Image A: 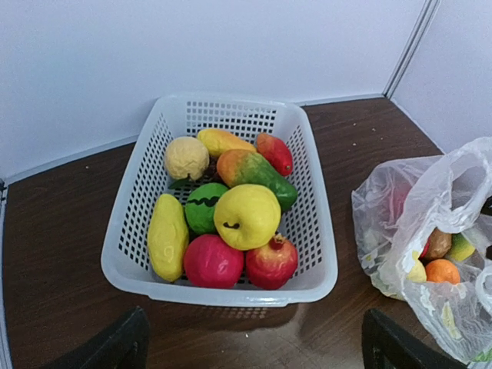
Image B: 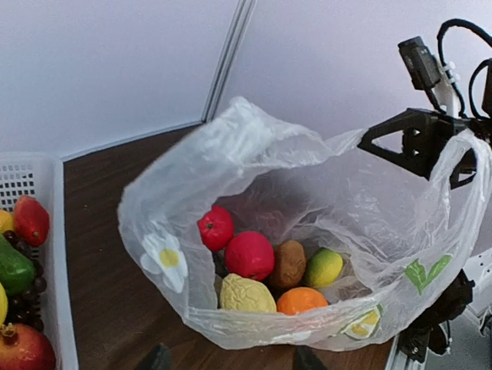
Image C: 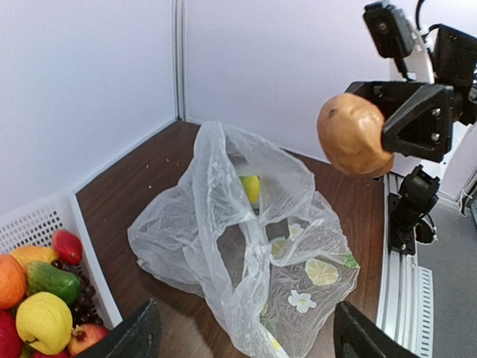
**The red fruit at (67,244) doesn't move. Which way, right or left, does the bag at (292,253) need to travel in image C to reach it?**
left

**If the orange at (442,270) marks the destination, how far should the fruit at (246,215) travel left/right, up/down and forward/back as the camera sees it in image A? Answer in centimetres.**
right: 32.3 cm; down: 10.8 cm; forward: 7.4 cm

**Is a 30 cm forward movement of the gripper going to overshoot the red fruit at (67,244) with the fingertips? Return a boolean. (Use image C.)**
true

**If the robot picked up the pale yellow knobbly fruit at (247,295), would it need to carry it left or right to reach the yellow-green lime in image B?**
right

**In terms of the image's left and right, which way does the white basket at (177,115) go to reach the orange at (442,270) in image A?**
right

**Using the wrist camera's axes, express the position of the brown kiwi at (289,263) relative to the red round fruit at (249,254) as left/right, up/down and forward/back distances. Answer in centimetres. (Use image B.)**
right: 6.1 cm; down: 1.6 cm; forward: 1.5 cm

